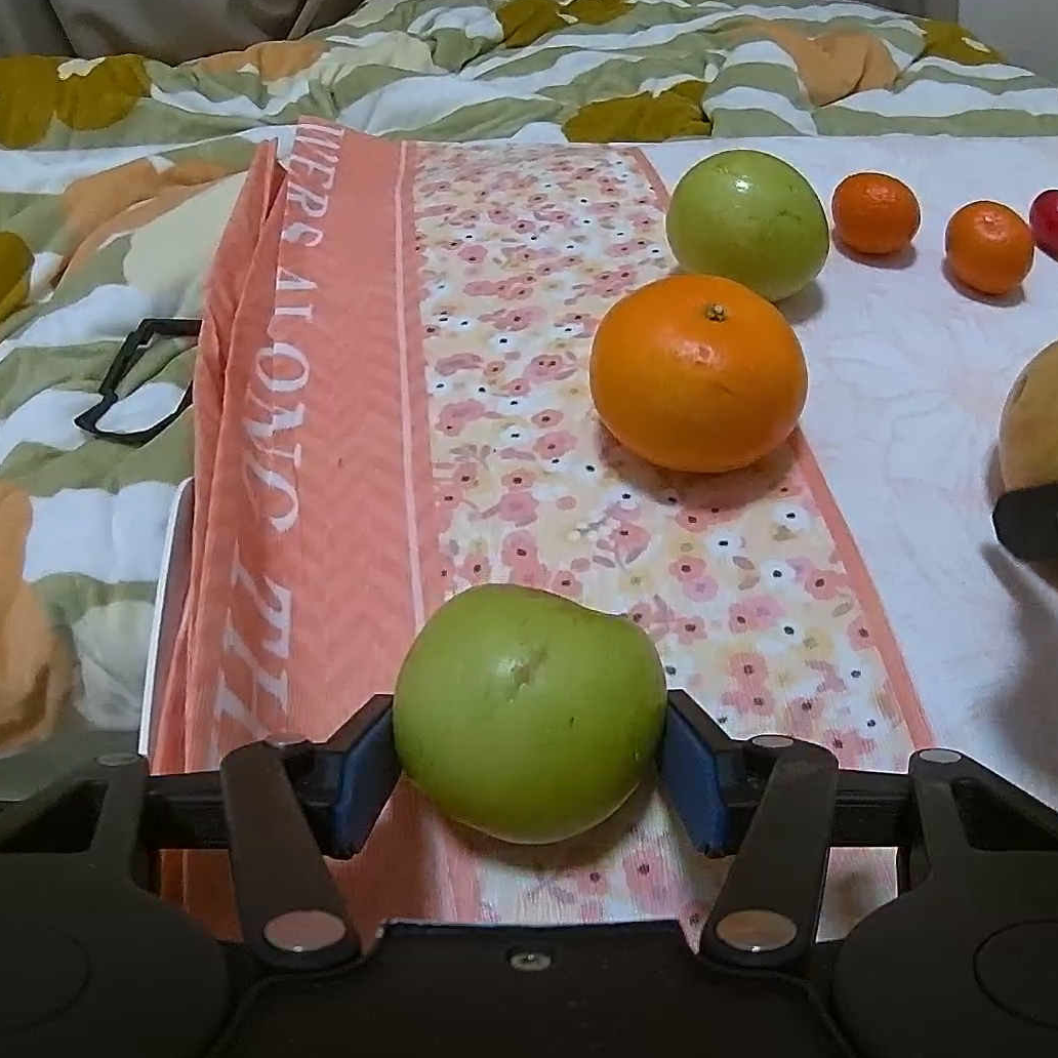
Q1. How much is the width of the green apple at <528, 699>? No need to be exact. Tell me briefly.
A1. To fit around the green apple at <528, 699>, the fingers should spread 5 centimetres.

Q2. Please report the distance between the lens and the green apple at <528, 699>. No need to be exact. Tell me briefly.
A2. The green apple at <528, 699> lies at roughly 12 centimetres from the camera.

